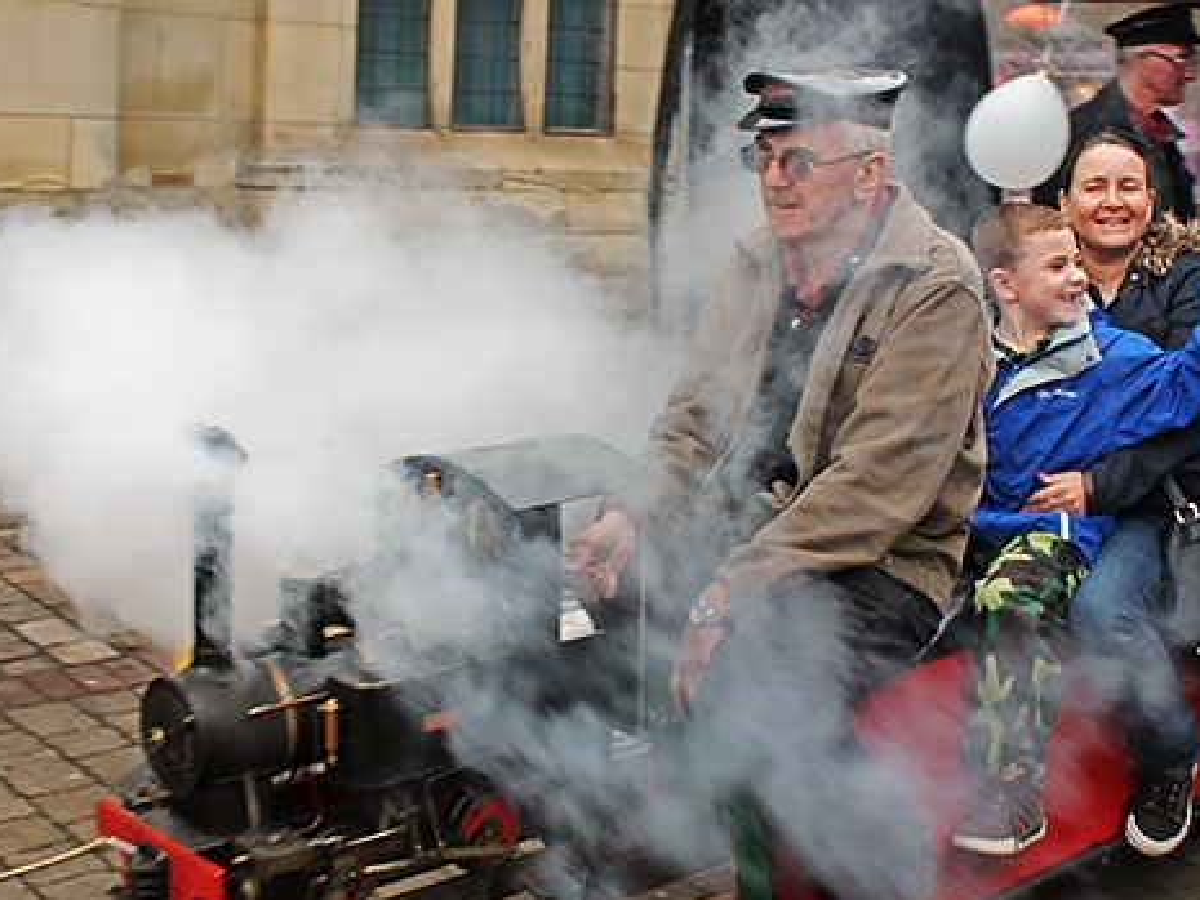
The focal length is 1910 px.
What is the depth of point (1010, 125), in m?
5.23
